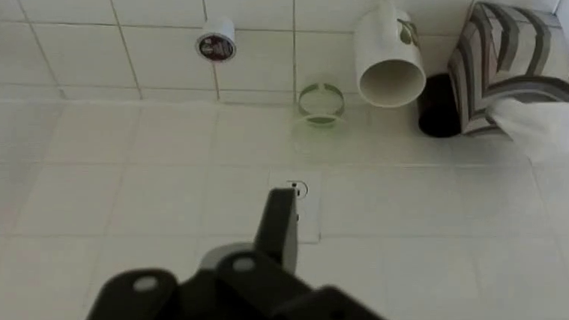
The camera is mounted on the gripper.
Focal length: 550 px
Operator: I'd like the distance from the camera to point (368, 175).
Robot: 733 millimeters.
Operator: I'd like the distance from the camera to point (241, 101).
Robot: 818 millimeters.
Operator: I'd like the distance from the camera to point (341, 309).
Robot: 94 millimeters.
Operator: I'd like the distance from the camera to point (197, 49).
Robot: 681 millimeters.
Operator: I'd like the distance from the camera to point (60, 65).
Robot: 783 millimeters.
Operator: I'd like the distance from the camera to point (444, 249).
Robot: 658 millimeters.
